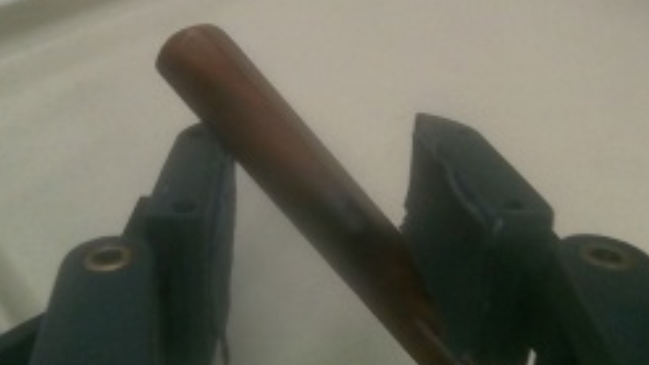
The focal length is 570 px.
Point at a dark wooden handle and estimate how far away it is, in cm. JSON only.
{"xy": [203, 64], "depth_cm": 8.9}
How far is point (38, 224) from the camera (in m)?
0.13
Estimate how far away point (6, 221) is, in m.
0.12
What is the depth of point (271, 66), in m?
0.17
